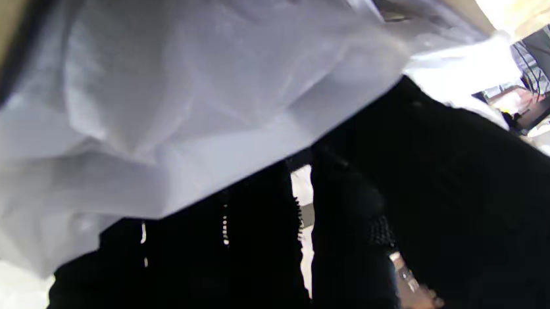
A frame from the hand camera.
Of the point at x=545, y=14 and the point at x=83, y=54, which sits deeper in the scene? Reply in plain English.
For the point at x=545, y=14 versus the point at x=83, y=54, the deeper object is the point at x=545, y=14.
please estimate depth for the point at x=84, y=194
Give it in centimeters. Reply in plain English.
The distance between the lens and the point at x=84, y=194 is 6.1 centimeters.
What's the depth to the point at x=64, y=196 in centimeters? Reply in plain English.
The distance from the camera to the point at x=64, y=196 is 6.1 centimeters.
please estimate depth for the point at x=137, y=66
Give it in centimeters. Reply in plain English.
The camera sees the point at x=137, y=66 at a depth of 5.1 centimeters.
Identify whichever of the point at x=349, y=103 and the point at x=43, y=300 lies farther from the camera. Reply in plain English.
Of the pair the point at x=349, y=103 and the point at x=43, y=300, the one farther out is the point at x=43, y=300.
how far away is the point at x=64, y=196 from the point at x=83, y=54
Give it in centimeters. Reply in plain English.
The straight-line distance between the point at x=83, y=54 and the point at x=64, y=196 is 2.5 centimeters.
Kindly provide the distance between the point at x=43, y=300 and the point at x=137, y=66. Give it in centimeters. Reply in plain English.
A string stretched from the point at x=43, y=300 to the point at x=137, y=66 would measure 33.6 centimeters.
